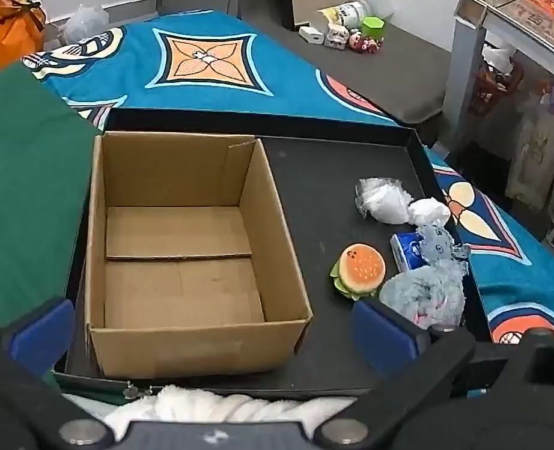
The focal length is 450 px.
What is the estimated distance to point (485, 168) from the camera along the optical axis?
97.9 cm

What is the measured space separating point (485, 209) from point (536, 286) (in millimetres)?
134

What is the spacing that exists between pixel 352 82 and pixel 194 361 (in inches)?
24.90

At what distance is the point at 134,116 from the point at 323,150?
0.808 ft

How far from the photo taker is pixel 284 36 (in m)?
0.88

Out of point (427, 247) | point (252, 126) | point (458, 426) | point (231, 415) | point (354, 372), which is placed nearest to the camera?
point (458, 426)

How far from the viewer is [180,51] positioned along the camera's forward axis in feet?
2.26

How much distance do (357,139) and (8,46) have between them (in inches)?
47.31

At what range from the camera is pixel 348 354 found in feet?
1.32

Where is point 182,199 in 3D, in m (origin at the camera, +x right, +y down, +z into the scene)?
(-0.094, -0.026, 0.444)

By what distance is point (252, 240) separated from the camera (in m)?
0.43

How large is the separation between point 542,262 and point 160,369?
51.0cm

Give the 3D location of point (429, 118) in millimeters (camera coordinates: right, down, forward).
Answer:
(287, -191, 780)

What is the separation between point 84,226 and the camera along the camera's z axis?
40.1 cm

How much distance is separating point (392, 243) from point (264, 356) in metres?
0.23

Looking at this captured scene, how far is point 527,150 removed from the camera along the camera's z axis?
2.668 feet

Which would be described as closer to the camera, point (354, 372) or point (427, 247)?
point (354, 372)

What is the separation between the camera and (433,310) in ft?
1.24

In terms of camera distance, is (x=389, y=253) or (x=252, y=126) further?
(x=252, y=126)

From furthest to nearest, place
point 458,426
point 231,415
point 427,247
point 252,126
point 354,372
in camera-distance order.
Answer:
point 252,126
point 427,247
point 354,372
point 231,415
point 458,426

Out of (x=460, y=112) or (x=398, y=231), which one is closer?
(x=398, y=231)

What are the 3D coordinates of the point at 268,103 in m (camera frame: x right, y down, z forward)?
(-0.010, -0.178, 0.639)

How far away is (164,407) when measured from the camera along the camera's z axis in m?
0.27
